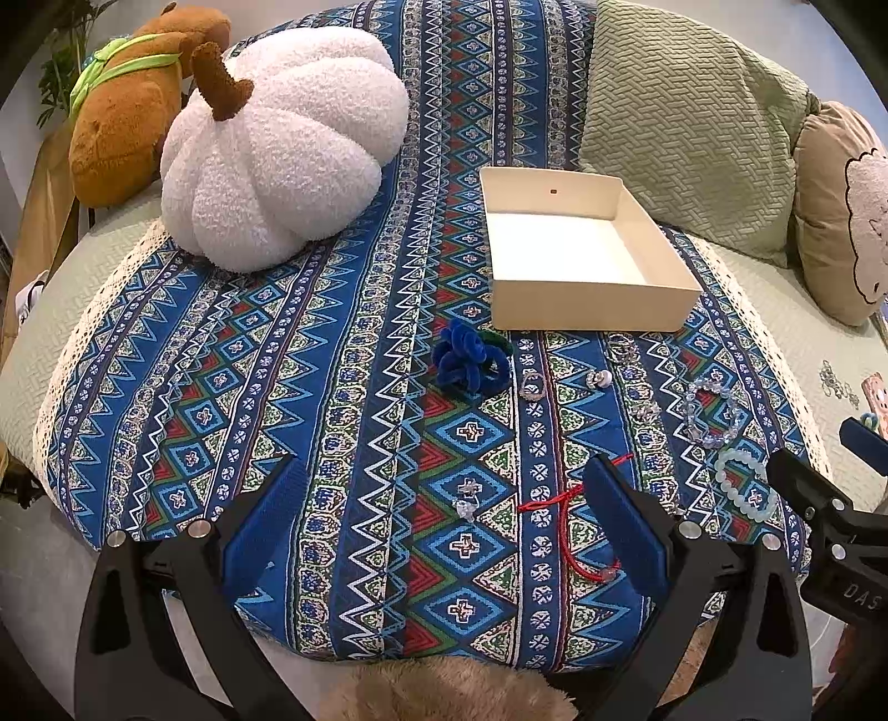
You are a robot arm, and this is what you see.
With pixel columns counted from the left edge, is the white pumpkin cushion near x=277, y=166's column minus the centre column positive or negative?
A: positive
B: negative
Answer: B
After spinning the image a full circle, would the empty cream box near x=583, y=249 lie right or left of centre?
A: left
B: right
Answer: B
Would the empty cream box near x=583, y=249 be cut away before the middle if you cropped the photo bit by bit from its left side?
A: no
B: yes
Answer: A
